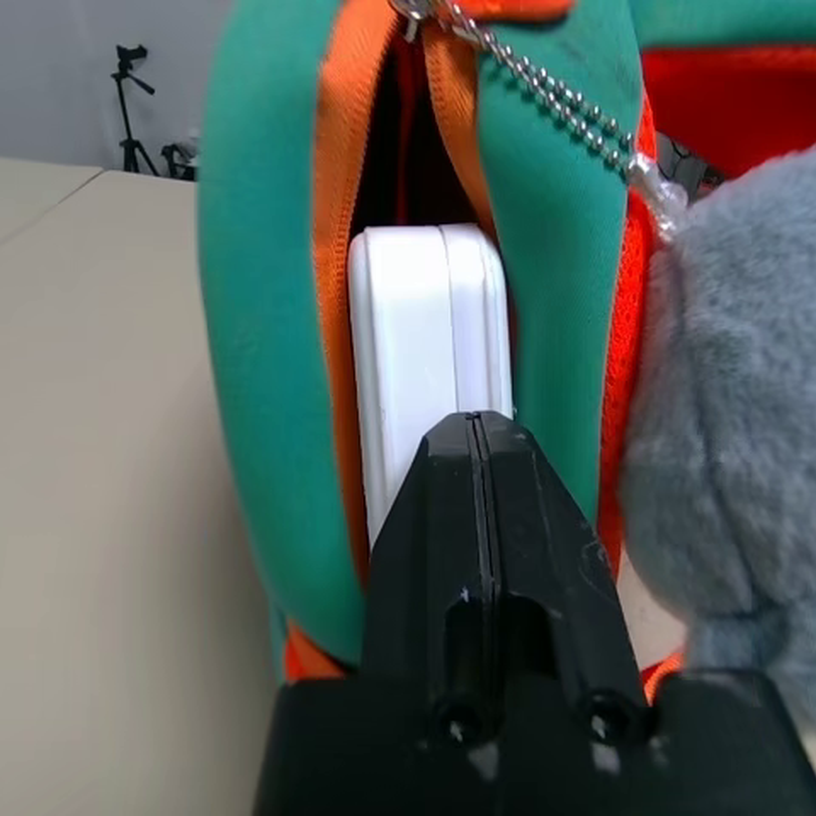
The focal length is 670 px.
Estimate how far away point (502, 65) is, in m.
0.12
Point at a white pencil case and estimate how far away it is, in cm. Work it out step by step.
Pixel: (425, 349)
Opposite edges: (357, 388), (510, 376)
Span in pixels = sqrt((510 - 357)^2 + (388 - 376)^2) = 153 px
Real span ≈ 2.8 cm
Depth = focal length * real span / span in pixels = 670 * 2.8 / 153 = 12.3 cm
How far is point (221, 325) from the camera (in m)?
0.13
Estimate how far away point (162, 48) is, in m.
2.06
